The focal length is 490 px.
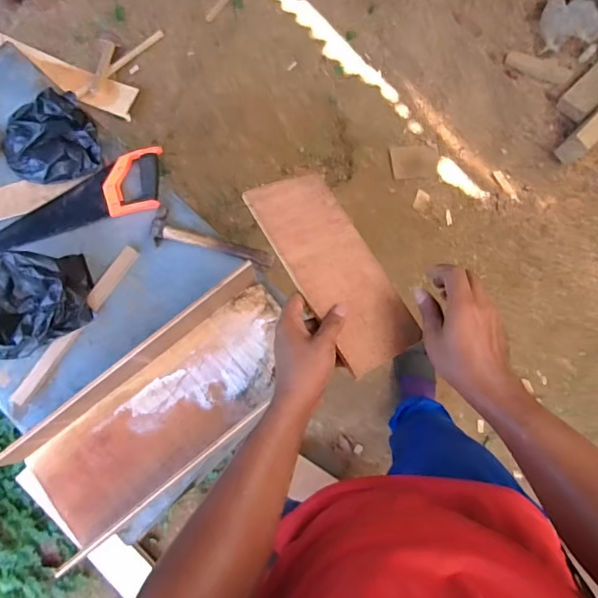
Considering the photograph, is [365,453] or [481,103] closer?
[365,453]

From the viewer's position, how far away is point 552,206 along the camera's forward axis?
153.7cm

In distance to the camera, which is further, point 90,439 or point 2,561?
point 2,561

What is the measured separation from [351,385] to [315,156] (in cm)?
76.4

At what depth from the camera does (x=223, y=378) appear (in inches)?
35.61

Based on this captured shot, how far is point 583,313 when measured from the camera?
1487 millimetres

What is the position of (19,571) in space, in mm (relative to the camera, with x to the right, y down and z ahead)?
(-747, 727, 1301)

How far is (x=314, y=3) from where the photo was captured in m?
1.720

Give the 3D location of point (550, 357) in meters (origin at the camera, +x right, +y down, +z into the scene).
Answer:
(0.758, 0.175, 1.471)

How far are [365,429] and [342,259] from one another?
3.282 feet

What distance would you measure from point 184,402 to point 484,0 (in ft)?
5.676

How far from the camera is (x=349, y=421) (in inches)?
58.48

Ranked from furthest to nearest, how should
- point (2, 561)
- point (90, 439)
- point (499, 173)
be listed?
point (499, 173), point (2, 561), point (90, 439)

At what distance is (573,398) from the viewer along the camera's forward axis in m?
1.443

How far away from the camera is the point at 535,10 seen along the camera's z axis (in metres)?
1.706

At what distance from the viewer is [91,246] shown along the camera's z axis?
97.9cm

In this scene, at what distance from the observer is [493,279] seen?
1.481 metres

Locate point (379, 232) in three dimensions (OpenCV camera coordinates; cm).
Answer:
(24.9, -20.8, 151.9)

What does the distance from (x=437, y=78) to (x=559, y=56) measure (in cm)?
42.2

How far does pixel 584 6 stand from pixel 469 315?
1.720 m

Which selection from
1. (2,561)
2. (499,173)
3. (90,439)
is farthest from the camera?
(499,173)

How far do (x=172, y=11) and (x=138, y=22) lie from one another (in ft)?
0.411

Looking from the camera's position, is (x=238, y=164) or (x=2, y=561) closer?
(x=2, y=561)
